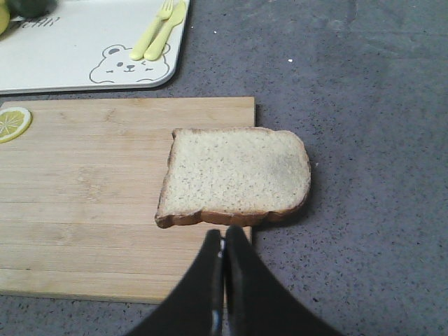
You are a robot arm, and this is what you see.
How much space is there between your fingertips and the bread, in inches? -> 8.1 inches
Looking at the gripper, is the cutting board at (81, 175) off to its left or its right? -> left
How far must the fingertips go to be at the lemon slice at (15, 118), in inches? -> 15.8 inches
Looking at this photo, what's the depth of the cutting board at (81, 175), in inches? -> 14.2 inches
